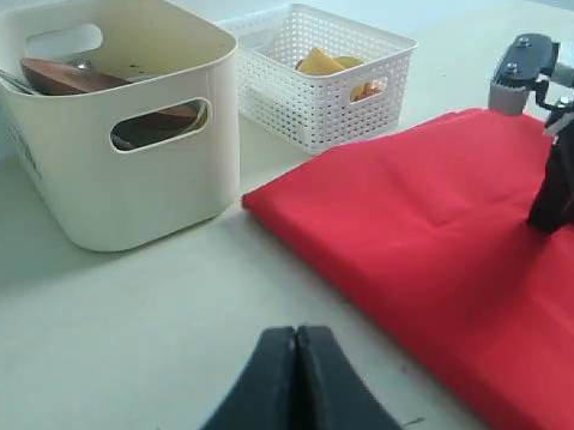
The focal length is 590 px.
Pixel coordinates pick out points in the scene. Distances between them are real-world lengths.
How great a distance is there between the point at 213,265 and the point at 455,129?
1.008ft

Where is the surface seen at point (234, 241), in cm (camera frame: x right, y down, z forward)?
(-4.4, 2.2, 49.4)

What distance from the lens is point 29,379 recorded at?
15.07 inches

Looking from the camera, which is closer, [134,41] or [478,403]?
[478,403]

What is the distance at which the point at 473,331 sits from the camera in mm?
393

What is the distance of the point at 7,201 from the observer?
55.1cm

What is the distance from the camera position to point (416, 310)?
0.408 m

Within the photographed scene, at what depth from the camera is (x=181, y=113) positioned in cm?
47.6

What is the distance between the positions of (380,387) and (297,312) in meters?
0.084

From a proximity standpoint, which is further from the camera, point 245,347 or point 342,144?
point 342,144

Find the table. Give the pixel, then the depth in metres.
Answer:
[53,373], 0.387 metres

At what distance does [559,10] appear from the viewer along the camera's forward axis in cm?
102.9

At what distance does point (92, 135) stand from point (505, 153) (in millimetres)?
387

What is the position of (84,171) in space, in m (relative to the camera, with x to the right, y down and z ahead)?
(-0.148, -0.031, 0.432)

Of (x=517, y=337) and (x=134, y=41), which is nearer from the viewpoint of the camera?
(x=517, y=337)

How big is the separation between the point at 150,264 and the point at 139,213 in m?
0.041

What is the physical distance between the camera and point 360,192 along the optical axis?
52.9 cm

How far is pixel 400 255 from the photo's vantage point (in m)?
0.458
